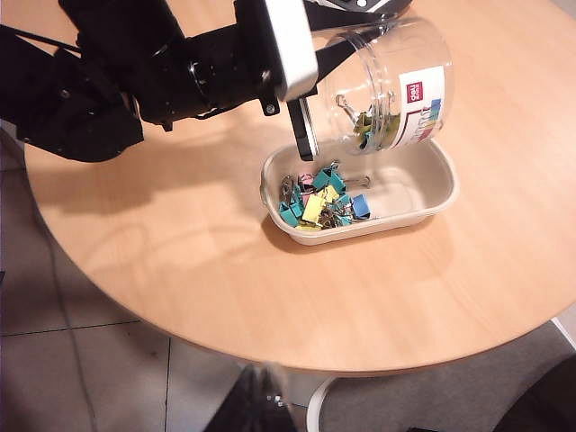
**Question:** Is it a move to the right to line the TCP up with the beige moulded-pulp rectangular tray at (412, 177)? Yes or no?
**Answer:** yes

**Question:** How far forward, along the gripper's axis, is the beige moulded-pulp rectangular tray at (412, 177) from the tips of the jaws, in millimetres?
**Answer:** 349 mm

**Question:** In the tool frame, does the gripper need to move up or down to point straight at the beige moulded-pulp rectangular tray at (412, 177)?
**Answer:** down

